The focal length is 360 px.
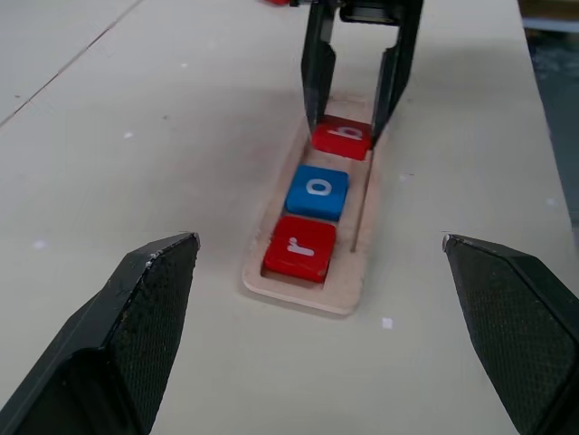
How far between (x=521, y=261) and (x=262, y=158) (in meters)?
0.167

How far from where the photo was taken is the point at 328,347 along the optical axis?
15.4 cm

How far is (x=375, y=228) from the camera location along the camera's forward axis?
0.191 metres

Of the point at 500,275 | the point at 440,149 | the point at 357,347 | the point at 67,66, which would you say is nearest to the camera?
the point at 500,275

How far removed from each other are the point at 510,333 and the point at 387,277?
0.333ft

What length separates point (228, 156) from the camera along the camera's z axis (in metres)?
0.222

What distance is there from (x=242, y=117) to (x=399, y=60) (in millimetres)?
113

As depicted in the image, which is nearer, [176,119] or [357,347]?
[357,347]

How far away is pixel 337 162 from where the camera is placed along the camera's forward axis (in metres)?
0.217

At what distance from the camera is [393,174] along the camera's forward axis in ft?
0.705

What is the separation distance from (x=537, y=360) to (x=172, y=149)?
8.35 inches

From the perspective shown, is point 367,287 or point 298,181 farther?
point 298,181

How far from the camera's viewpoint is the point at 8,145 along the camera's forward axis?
8.98 inches

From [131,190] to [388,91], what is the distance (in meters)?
0.150

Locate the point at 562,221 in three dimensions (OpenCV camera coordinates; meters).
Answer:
(0.154, 0.001, 0.198)

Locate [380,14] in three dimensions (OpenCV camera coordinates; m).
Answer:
(0.045, -0.101, 0.173)

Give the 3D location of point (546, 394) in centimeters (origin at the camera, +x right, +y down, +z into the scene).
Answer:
(4.6, 3.1, 6.3)

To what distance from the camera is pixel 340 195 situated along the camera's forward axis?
0.193 m

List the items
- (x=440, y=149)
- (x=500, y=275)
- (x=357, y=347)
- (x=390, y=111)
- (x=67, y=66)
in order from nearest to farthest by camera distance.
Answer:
1. (x=500, y=275)
2. (x=357, y=347)
3. (x=390, y=111)
4. (x=440, y=149)
5. (x=67, y=66)

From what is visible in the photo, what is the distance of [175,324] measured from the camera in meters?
0.082

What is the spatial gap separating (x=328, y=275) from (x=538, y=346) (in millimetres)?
109

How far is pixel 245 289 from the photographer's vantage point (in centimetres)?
16.9
